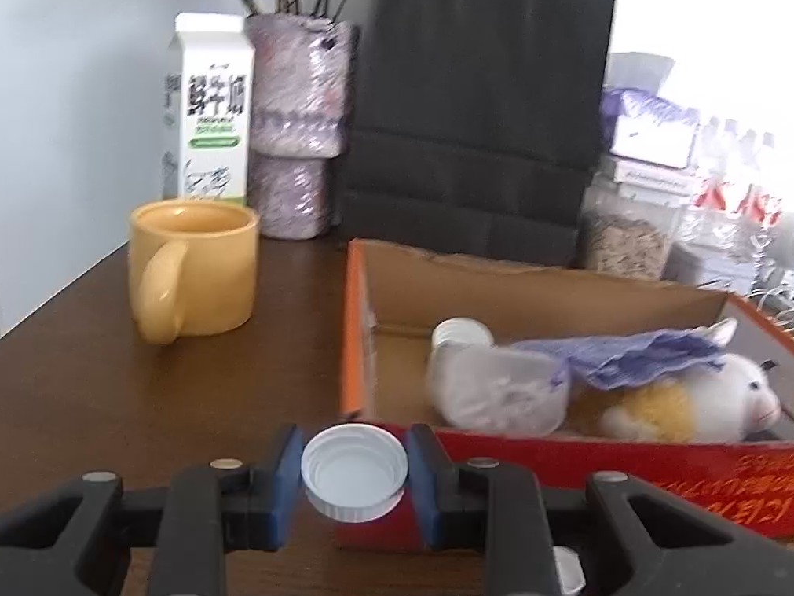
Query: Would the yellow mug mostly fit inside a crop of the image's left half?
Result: yes
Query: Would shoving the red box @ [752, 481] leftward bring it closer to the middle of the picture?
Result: yes
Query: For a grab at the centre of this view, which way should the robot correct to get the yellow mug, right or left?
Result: left
